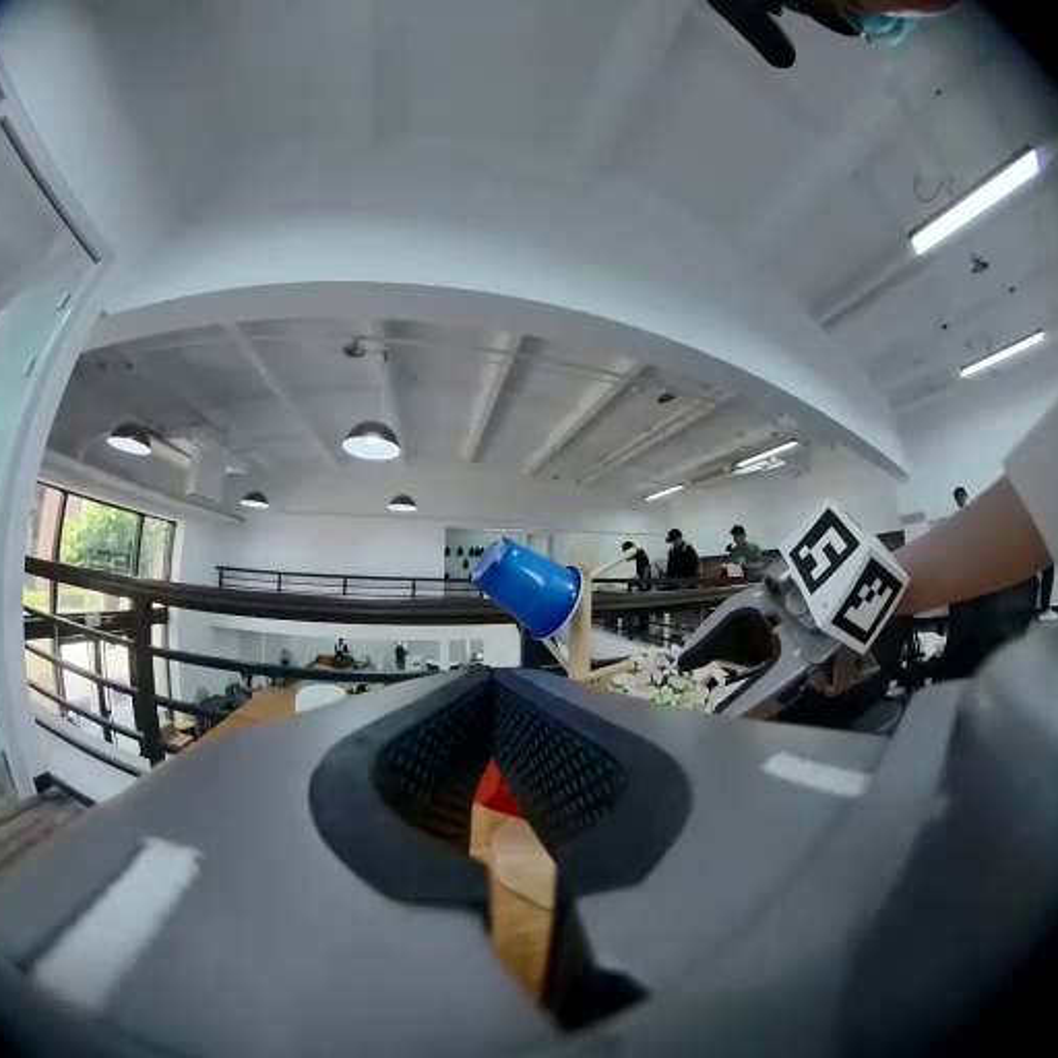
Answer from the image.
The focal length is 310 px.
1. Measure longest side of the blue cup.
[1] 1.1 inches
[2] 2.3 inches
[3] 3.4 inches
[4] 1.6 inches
3
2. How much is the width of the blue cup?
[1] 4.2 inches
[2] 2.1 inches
2
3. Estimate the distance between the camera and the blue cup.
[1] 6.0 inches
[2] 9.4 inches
2
